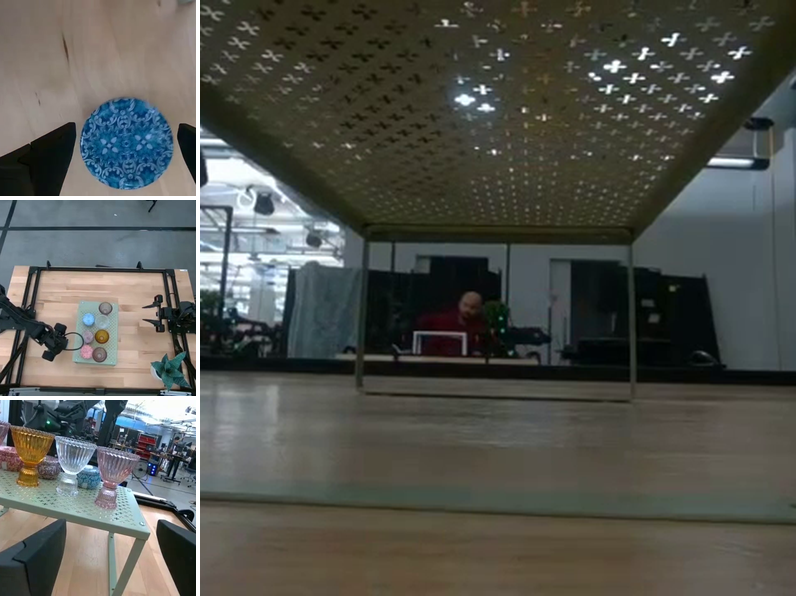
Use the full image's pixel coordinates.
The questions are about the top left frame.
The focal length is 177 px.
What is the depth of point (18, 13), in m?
0.154
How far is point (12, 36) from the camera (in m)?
0.155
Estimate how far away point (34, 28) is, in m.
0.154
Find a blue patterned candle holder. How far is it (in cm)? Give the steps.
Pixel: (126, 143)
Edges: (80, 143), (172, 143)
Span in the image = 172 − 80 = 92 px
True span ≈ 6.1 cm
Depth = focal length × true span ÷ span in the image = 177 × 6.1 ÷ 92 = 11.7 cm
